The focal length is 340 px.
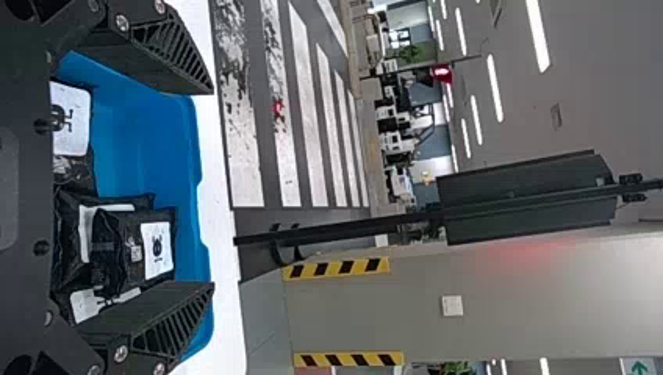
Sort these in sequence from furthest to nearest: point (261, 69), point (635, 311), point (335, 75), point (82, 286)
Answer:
point (335, 75) → point (261, 69) → point (635, 311) → point (82, 286)

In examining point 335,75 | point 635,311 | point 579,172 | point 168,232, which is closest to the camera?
point 168,232

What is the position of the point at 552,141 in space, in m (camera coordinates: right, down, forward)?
(2.602, -0.539, 4.064)

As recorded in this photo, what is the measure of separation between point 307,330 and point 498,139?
578.0 cm

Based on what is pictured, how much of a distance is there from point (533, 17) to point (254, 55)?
3433mm

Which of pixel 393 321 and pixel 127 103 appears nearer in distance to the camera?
pixel 127 103

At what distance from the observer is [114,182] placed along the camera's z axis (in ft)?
1.334

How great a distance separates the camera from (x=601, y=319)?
1.941m

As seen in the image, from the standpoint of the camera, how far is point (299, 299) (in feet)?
7.941

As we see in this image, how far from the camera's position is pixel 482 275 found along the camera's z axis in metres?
2.132

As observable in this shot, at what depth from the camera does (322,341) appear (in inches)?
92.36

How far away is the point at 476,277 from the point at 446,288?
19.8cm

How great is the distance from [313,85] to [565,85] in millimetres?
2713

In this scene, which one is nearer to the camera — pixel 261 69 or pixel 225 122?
pixel 225 122

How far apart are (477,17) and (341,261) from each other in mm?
6392

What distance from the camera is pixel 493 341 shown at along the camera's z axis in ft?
6.813

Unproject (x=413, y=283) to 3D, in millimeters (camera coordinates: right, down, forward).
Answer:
(506, 645, 2235)

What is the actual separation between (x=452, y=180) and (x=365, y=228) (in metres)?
0.479

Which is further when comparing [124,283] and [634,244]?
[634,244]

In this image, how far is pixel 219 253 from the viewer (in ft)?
1.871

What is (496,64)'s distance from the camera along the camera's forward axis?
5963 millimetres

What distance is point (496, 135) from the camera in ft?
22.247

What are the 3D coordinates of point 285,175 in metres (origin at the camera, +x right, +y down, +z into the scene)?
(-0.428, -0.085, 2.829)
